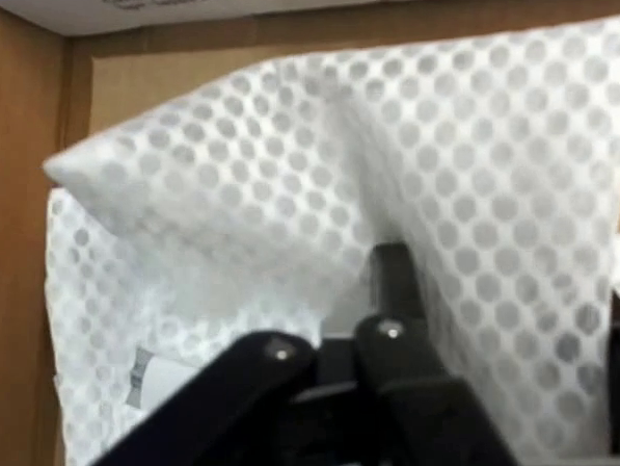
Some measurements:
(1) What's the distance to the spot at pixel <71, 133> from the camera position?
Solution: Approx. 0.276 m
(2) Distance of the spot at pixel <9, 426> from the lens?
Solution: Approx. 0.268 m
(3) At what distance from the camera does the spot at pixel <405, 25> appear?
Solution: Approx. 0.212 m
